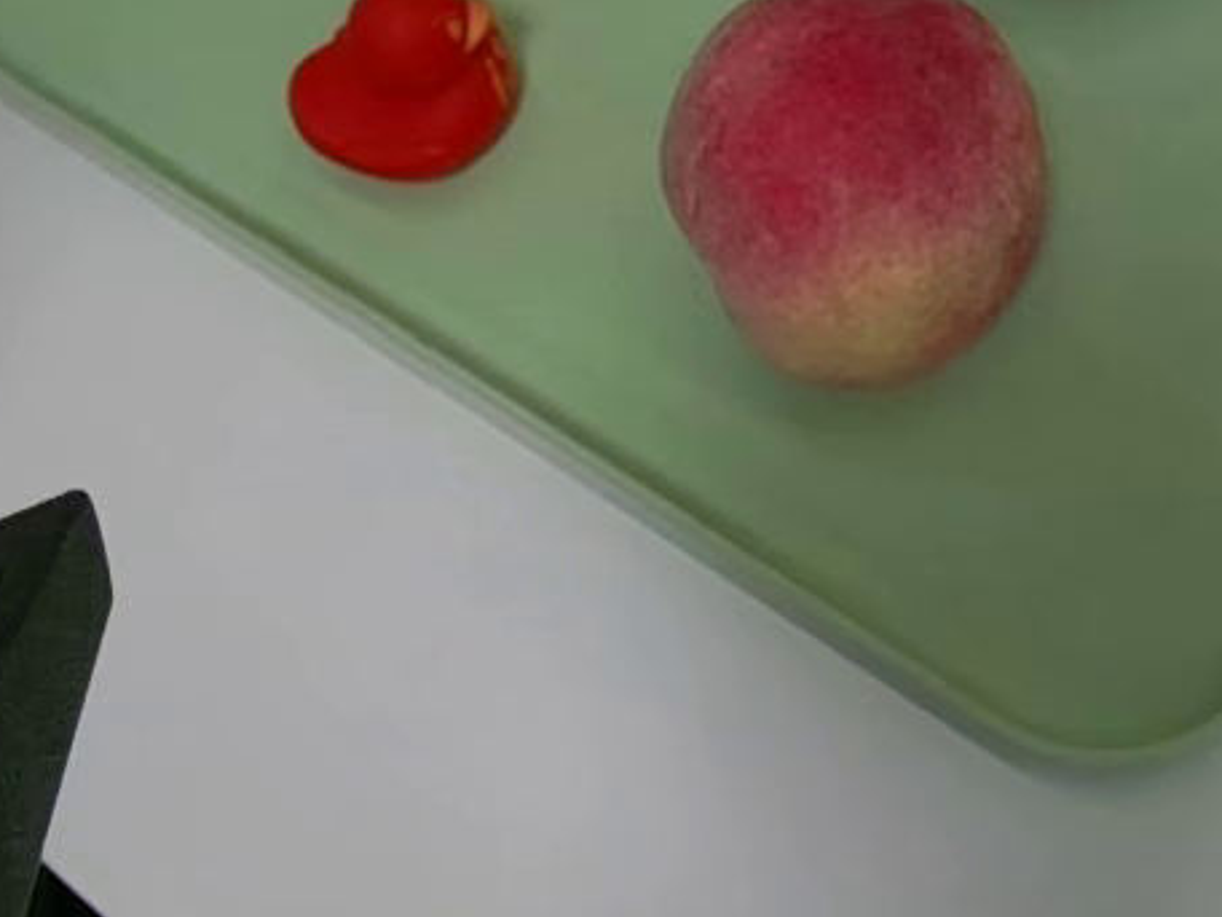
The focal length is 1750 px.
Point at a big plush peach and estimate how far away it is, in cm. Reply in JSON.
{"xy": [858, 130], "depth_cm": 29.6}
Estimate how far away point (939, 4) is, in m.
0.310
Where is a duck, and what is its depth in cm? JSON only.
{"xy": [405, 89], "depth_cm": 37.6}
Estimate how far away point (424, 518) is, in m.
0.384
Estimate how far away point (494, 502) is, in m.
0.380
